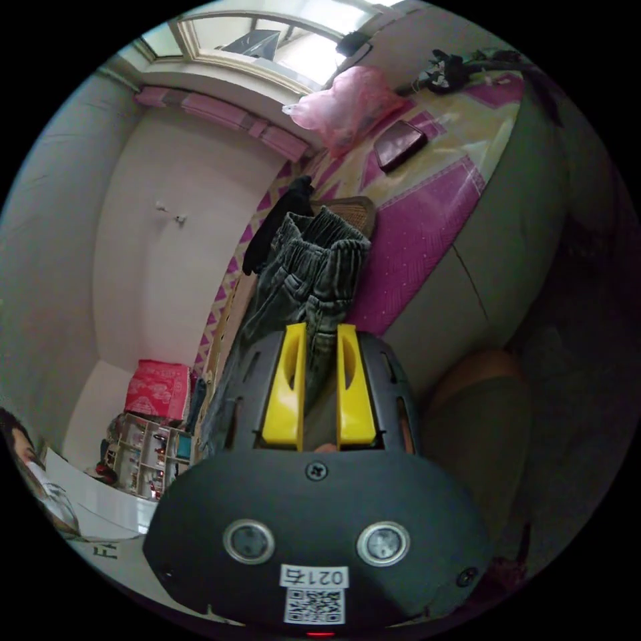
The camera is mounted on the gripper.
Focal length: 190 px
Which sits in front relative to the camera, point (209, 300) or point (415, 296)?

point (415, 296)

whether point (218, 246) is farther from the viewer than point (172, 365)
True or false?

false

Length of the straight line joining point (415, 296) and point (383, 251), in feet? Leave out the unit.

0.3

Determine the distance from point (219, 312) to point (209, 300). Give it in feet. Leave out the unit.

0.7

Give me the depth of point (219, 312). Give it in feet. Leave out the unit.

8.2

